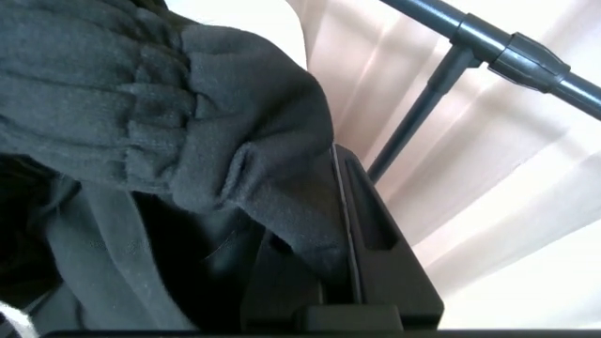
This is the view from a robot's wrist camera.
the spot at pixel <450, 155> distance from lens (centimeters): 63.9
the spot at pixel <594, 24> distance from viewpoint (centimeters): 38.6
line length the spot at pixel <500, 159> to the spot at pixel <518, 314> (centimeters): 42.8
